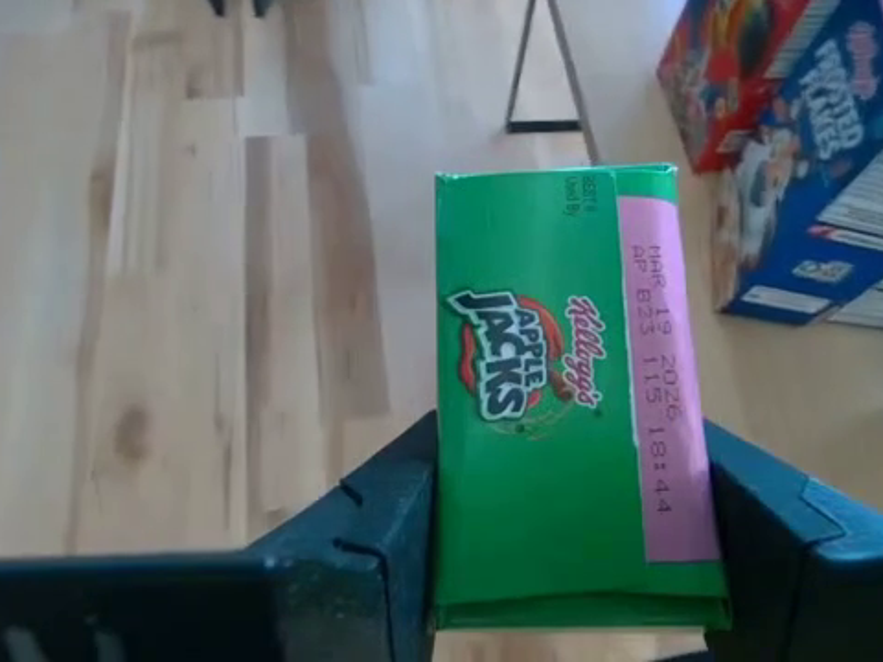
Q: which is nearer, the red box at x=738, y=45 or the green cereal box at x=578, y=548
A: green cereal box
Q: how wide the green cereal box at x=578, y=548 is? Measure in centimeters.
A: 3.7
